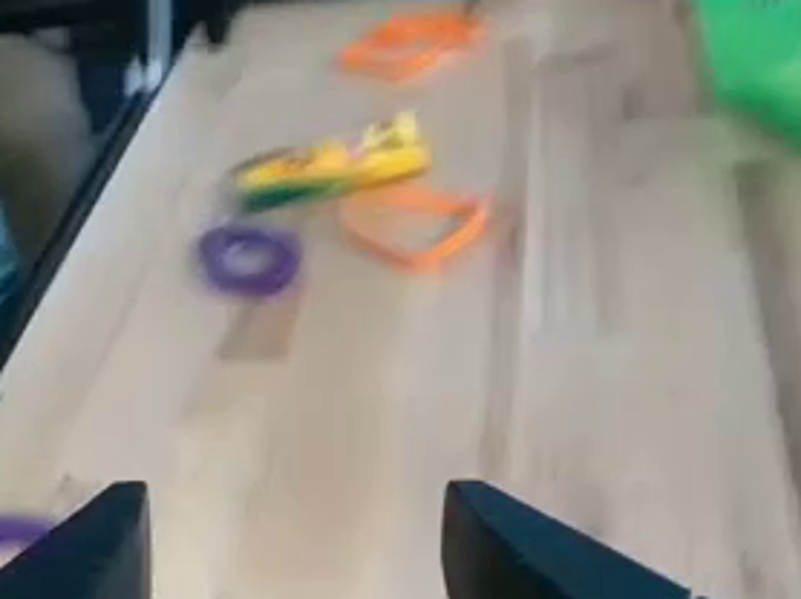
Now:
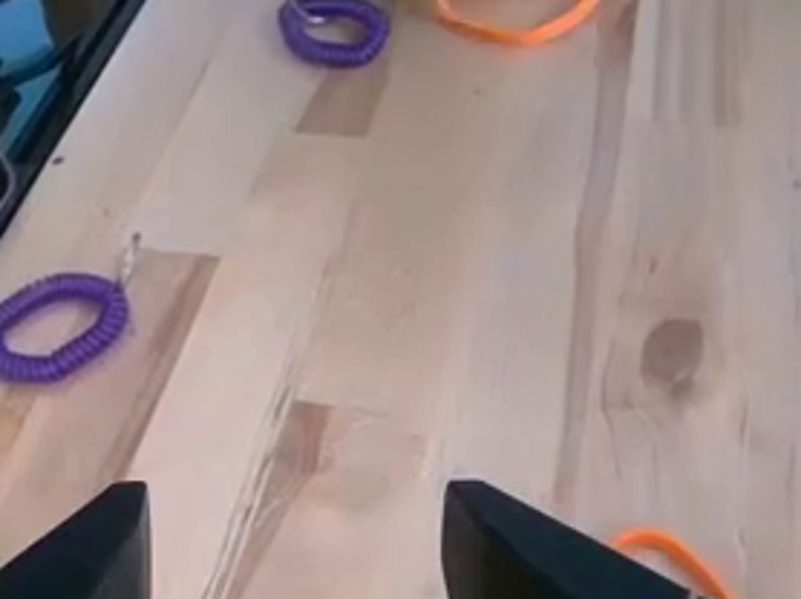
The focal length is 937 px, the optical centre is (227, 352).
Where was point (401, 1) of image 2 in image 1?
[311, 223]
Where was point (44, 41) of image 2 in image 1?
[1, 241]
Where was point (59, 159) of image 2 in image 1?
out of view
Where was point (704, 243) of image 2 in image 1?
[599, 450]
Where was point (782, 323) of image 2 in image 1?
[676, 528]
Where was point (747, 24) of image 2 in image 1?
[623, 235]
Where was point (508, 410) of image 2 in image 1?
out of view
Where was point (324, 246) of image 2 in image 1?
[247, 472]
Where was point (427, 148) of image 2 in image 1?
[341, 369]
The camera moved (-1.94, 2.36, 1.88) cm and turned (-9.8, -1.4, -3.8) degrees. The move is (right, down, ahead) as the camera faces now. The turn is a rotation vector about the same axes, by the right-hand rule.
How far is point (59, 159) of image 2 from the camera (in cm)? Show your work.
In image 1: out of view, so can't triangulate
Depth ≈ 39.9 cm
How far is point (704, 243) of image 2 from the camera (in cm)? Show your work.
In image 1: (599, 450)
Lens distortion: small
Corrected for the turn = (599, 450) rotated by (9.8, 1.4, 3.8) degrees = (622, 315)
Shift in x = 622 - 704 = -82 px
Pixels from centre = 622 - 227 = 395 px
Depth = (focal length * move right - pixels from centre * move ahead) / shift = (937 * (-1.94) - 395 * 1.88) / (-82) = (-1817.78 - 742.6) / (-82) = -2560.38 / (-82) = 31.2 cm
